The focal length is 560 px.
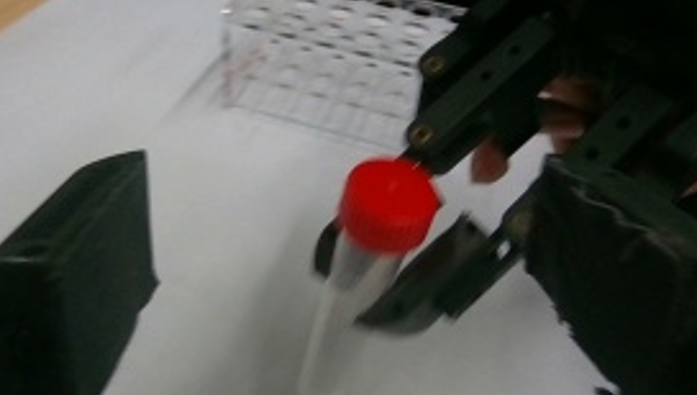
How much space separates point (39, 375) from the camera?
7.1 cm

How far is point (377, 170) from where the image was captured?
0.132m

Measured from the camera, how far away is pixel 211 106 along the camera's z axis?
0.377 m

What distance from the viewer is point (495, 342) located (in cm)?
28.6

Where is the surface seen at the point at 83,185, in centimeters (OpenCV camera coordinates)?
(-4.2, -0.2, 8.4)

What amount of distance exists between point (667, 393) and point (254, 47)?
12.50 inches

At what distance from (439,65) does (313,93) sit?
219 millimetres

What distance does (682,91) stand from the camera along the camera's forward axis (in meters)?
0.143

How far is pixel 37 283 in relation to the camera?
6.6 centimetres

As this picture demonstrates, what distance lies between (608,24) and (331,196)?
0.206 m

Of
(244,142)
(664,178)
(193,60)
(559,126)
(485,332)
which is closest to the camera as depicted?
(664,178)

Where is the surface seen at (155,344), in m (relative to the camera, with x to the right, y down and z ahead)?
(-0.091, 0.069, 0.255)

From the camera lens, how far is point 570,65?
16.8 centimetres

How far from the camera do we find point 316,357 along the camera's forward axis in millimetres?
173

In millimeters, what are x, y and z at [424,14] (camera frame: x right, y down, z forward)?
(51, -126, 382)

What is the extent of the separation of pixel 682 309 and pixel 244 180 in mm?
282

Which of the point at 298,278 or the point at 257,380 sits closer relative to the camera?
the point at 257,380

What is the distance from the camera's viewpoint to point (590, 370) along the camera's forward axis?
284 mm

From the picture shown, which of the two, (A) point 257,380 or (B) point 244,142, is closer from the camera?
(A) point 257,380

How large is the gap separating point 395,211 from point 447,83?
63mm

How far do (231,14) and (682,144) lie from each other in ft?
0.860

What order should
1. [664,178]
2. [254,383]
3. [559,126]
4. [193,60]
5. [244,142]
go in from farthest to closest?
1. [193,60]
2. [244,142]
3. [254,383]
4. [559,126]
5. [664,178]
